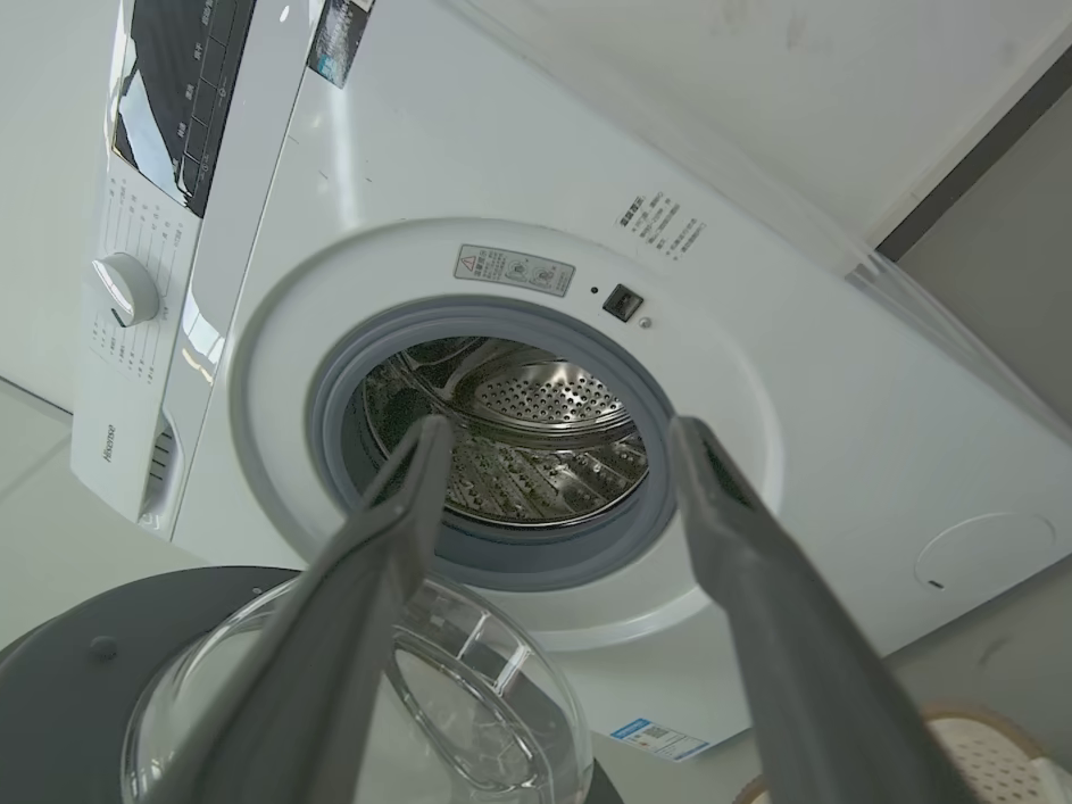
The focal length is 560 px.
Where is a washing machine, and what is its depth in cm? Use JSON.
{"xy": [420, 231], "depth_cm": 39.0}
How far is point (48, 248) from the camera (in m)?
1.15
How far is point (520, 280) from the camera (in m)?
0.41
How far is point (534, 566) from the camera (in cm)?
61.4
